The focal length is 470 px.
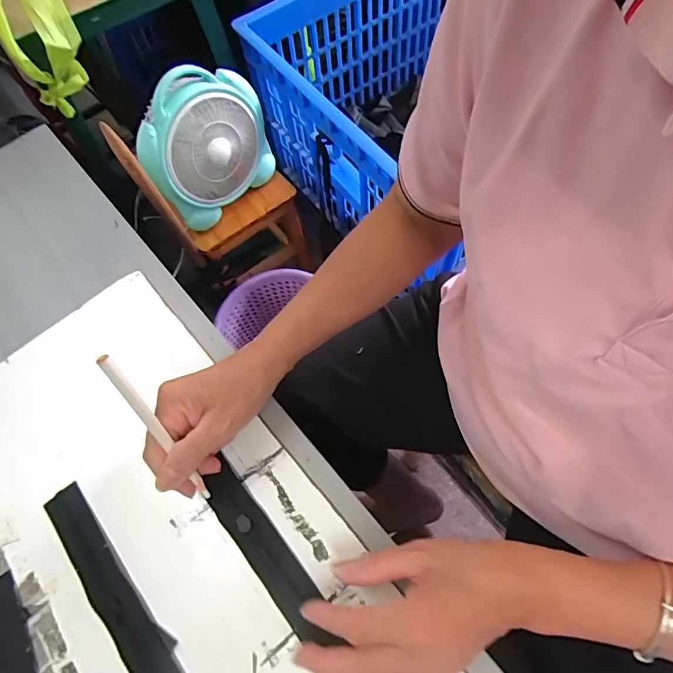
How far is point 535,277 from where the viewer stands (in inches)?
10.04

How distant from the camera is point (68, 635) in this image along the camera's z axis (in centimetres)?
34.9

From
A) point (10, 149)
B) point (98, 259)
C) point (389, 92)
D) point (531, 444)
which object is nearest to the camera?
point (531, 444)

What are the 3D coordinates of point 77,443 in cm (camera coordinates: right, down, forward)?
(-22.9, 9.5, 41.2)

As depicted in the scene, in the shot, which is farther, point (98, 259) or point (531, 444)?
point (98, 259)

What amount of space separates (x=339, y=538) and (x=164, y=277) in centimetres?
31.6

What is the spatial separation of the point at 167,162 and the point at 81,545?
59.6cm

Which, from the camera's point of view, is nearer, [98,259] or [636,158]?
[636,158]

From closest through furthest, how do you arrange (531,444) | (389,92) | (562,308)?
(562,308) → (531,444) → (389,92)

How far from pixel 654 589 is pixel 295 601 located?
237 millimetres

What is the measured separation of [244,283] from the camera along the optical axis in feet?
3.31

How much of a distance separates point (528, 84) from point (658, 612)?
30.6 cm

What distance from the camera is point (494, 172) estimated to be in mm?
248

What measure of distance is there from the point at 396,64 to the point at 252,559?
1199mm

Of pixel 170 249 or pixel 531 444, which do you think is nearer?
pixel 531 444

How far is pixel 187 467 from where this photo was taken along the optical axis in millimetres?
341

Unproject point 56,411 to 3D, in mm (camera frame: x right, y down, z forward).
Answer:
(-256, 69, 426)

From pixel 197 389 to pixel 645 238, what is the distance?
295 millimetres

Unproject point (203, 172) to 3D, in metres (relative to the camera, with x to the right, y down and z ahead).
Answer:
(-0.230, -0.283, 0.807)

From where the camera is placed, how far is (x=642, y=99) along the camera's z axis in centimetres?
18.5

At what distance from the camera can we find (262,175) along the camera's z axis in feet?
2.96

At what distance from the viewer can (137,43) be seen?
109.3cm

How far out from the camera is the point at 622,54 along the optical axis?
0.18m
